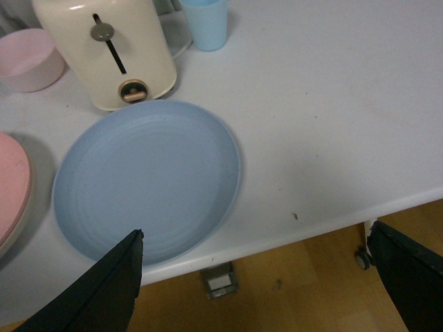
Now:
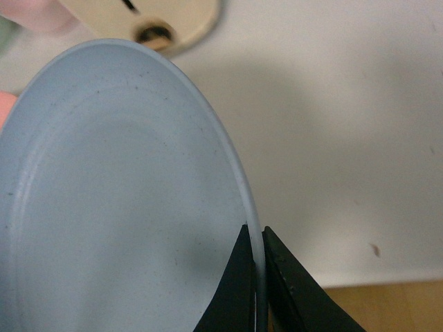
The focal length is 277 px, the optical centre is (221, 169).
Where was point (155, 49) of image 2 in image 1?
[134, 101]
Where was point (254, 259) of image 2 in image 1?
on the gripper
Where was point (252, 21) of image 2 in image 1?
[201, 88]
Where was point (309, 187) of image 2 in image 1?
[249, 183]
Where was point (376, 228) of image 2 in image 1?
[293, 203]
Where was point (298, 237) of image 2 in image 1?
[246, 215]
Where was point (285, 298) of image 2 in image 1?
on the gripper
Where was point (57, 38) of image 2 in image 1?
[40, 94]
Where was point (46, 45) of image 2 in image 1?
[28, 99]
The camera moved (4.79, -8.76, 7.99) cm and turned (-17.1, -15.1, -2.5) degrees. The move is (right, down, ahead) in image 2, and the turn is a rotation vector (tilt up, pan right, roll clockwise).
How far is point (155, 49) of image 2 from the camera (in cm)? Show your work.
Same point in image 1: (134, 101)
Lens distortion: small
Corrected for the turn = (134, 101) rotated by (17.1, 15.1, 2.5) degrees = (209, 6)
Shift in x = 209 - 155 = 54 px
Pixels from centre = 209 - 221 = -12 px
Depth = (focal length * move right - pixels from centre * move ahead) / shift = (277 * 4.79 - (-12) * 7.99) / 54 = (1326.83 - (-95.88)) / 54 = 1422.71 / 54 = 26.3 cm
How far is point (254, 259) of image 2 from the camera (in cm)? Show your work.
Same point in image 1: it moves with the camera, so can't triangulate
Estimated depth: about 8.0 cm
